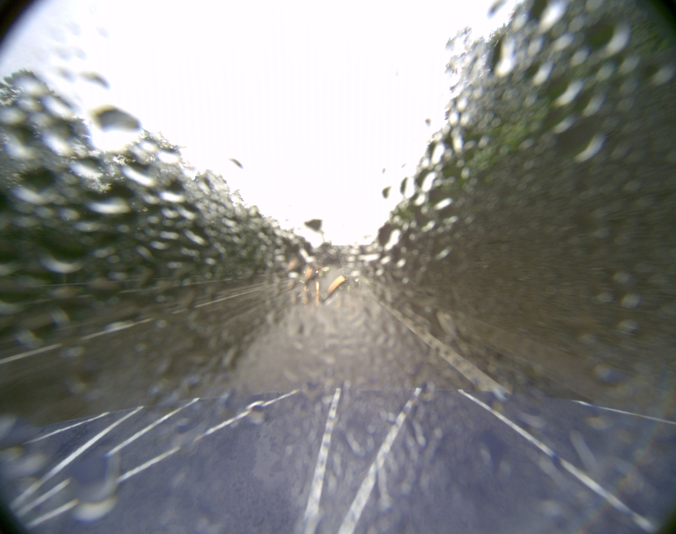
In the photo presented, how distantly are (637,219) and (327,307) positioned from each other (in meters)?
8.30

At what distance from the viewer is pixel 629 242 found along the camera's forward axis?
303cm

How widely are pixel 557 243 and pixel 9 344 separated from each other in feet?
37.7

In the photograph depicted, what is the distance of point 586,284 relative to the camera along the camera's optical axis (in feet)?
11.1

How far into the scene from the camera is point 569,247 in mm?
3800

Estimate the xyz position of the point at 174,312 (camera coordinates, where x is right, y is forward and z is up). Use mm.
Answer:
(-6766, 9750, -1752)

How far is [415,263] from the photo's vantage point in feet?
38.3

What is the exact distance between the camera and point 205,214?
35194mm

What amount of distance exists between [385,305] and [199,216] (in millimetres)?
35529

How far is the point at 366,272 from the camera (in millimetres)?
33272

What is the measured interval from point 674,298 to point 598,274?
829 mm

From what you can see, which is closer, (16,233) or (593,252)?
(593,252)

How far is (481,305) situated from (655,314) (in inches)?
117

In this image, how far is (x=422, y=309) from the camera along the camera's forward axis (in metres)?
8.04

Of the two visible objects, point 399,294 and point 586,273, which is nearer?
point 586,273

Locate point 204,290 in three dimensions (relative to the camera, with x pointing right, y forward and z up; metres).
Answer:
(-7.74, 13.64, -1.22)

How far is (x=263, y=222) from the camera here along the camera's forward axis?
5705cm

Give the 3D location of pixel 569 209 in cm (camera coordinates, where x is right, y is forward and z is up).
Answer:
(389, 401, 101)

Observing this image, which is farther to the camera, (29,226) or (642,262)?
(29,226)

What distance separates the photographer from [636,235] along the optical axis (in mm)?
2959

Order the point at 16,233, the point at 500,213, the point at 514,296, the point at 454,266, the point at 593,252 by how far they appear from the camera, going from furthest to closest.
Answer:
1. the point at 16,233
2. the point at 454,266
3. the point at 500,213
4. the point at 514,296
5. the point at 593,252

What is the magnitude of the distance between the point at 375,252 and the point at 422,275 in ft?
59.8

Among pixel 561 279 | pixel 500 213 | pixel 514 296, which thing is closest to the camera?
pixel 561 279
